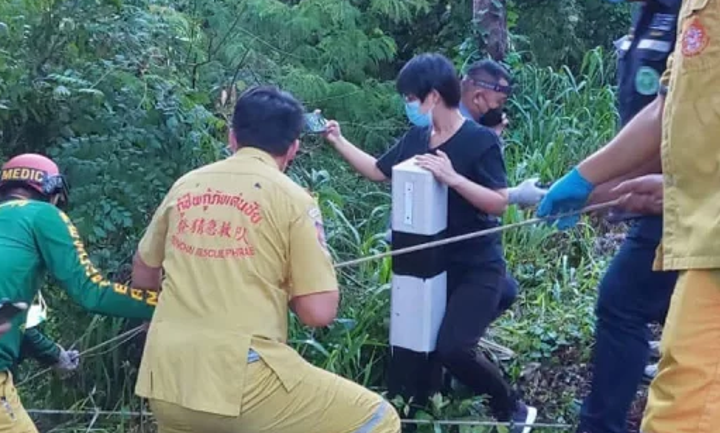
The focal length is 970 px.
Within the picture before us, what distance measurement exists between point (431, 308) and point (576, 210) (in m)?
0.82

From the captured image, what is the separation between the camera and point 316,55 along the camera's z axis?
27.2 ft

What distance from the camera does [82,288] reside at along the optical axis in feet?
10.9

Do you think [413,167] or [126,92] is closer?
[413,167]

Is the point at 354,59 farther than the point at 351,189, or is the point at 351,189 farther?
the point at 354,59

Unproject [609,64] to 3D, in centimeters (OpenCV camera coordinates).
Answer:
(247, -151, 978)

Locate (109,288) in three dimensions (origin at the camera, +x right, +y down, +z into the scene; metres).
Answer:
(-0.88, 0.25, 3.38)

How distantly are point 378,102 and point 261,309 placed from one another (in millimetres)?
5095

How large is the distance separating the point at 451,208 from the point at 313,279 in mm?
1068

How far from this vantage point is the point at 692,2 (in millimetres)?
2374

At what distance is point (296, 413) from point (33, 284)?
1025 millimetres

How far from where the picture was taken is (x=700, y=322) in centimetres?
229

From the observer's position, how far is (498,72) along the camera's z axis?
180 inches

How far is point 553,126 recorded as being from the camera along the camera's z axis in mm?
7821

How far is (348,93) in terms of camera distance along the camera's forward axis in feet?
25.8

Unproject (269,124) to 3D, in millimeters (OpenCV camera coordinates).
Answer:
(-308, -312, 3309)

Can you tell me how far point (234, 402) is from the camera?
3.07 metres

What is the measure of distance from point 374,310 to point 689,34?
2692mm

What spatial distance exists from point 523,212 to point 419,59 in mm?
2305

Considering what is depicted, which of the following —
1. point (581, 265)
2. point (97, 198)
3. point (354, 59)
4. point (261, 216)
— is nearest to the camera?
point (261, 216)

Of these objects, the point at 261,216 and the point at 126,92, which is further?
the point at 126,92

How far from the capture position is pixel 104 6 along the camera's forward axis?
540 cm

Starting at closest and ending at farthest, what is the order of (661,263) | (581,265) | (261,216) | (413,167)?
1. (661,263)
2. (261,216)
3. (413,167)
4. (581,265)
